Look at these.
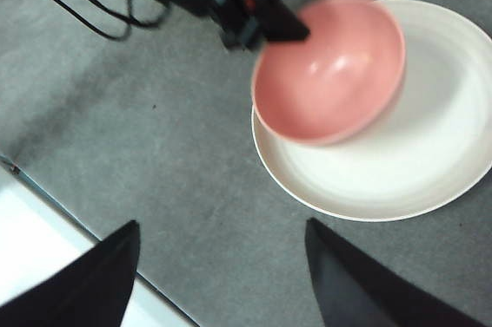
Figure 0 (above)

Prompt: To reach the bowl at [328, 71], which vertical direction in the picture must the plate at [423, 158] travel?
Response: Up

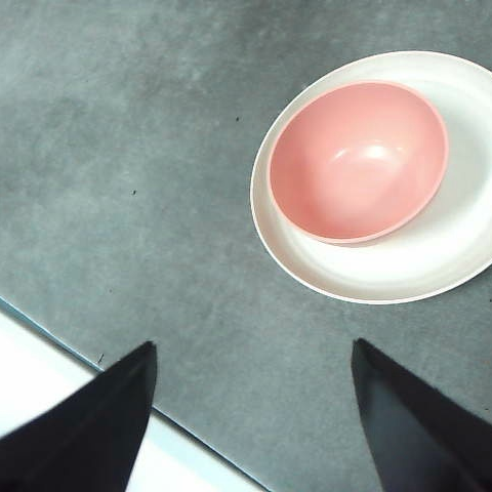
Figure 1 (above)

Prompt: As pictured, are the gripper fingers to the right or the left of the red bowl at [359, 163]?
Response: Left

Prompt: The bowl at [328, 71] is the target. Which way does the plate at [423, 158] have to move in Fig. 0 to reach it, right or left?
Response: Left

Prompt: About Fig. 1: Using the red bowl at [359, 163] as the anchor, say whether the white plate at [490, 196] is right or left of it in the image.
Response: Right

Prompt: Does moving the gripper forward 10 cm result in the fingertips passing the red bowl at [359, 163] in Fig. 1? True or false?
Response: False

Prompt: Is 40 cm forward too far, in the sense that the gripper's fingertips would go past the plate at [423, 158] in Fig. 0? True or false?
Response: True

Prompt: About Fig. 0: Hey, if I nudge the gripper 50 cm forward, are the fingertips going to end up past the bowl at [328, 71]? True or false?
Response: True

